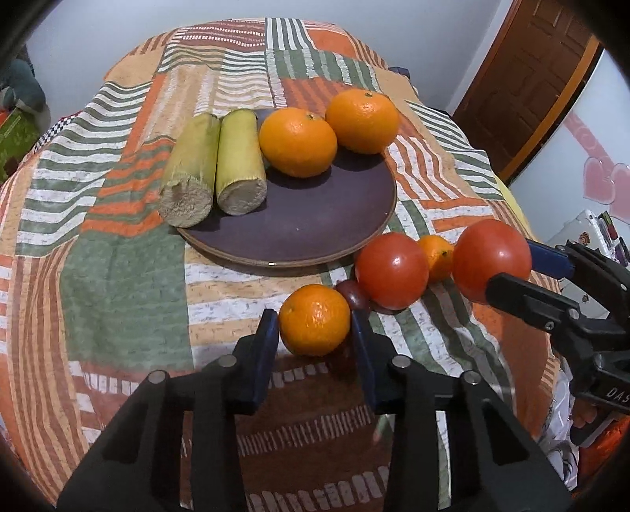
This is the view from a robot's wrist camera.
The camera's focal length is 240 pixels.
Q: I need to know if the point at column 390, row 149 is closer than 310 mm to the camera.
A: Yes.
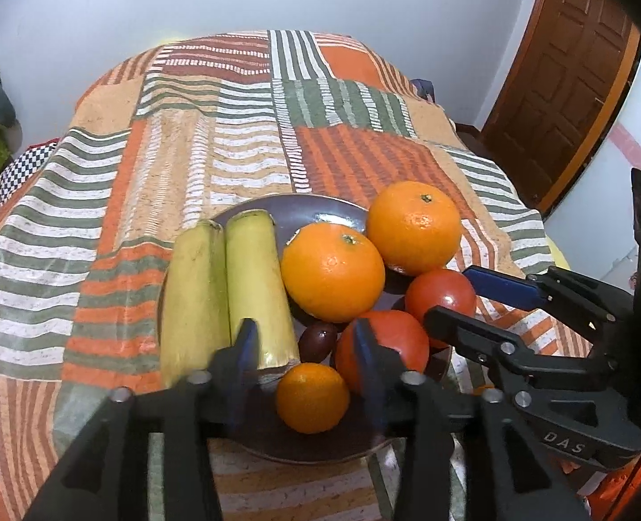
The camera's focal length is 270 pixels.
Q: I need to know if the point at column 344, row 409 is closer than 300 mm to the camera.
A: Yes.
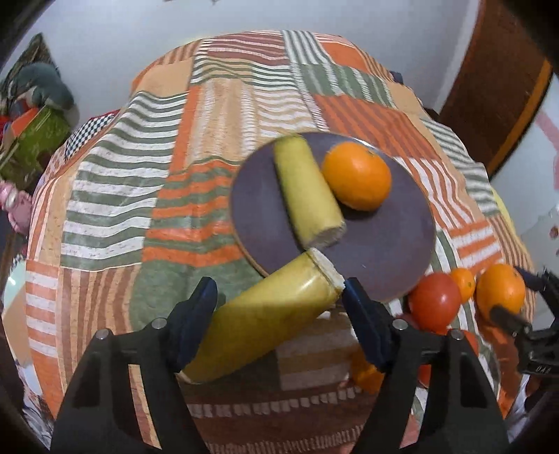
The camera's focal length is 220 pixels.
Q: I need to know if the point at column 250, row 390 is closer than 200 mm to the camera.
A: Yes.
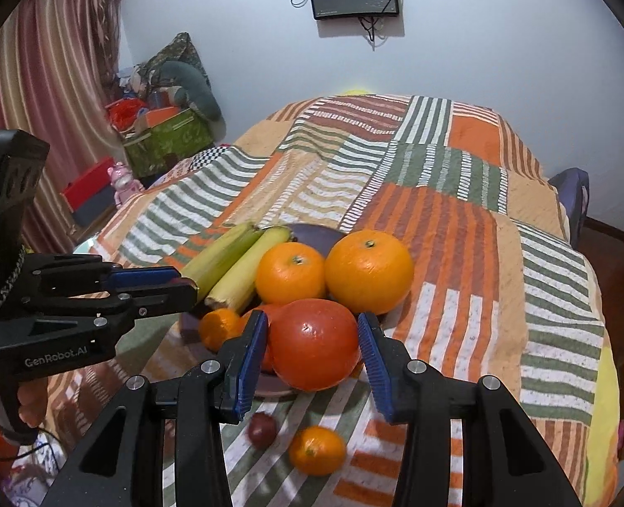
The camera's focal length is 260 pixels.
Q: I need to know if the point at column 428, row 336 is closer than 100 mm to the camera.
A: No.
